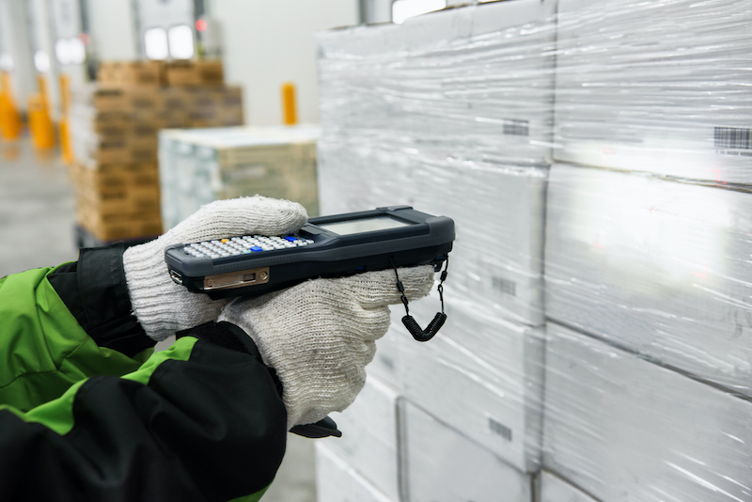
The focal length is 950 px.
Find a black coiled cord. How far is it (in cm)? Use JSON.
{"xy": [412, 320], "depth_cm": 69.3}
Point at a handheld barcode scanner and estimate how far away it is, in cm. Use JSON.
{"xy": [320, 257], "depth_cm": 67.4}
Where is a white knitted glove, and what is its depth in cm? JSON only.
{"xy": [324, 335], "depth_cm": 68.7}
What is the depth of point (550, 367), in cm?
80.9
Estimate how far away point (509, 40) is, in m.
0.779
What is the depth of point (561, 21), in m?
0.734
